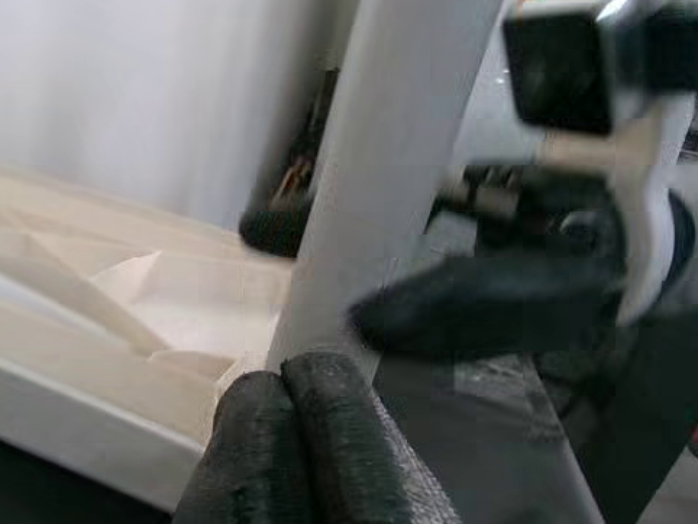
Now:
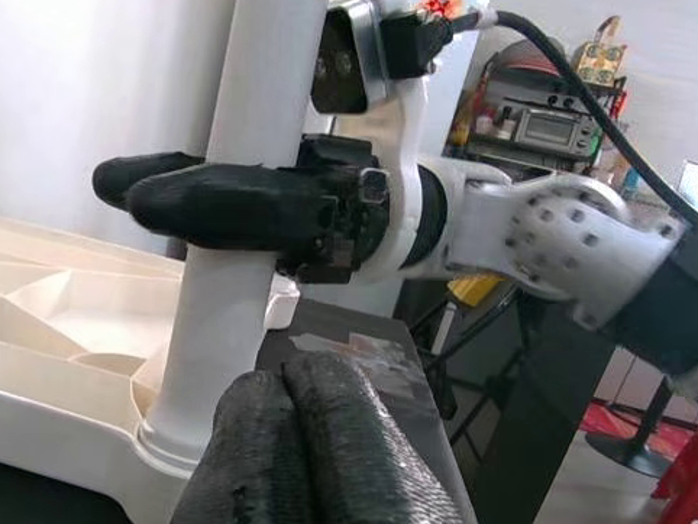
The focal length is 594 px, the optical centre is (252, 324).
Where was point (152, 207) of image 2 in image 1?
moved
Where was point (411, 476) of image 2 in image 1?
on the gripper
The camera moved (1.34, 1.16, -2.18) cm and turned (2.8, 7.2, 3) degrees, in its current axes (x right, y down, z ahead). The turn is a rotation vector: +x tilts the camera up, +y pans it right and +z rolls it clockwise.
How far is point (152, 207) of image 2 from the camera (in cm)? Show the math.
Same point in image 1: it moved, so can't triangulate
Estimated depth ≈ 19.5 cm
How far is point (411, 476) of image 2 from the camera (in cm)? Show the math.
Same point in image 1: it moves with the camera, so can't triangulate
Estimated depth ≈ 6.3 cm
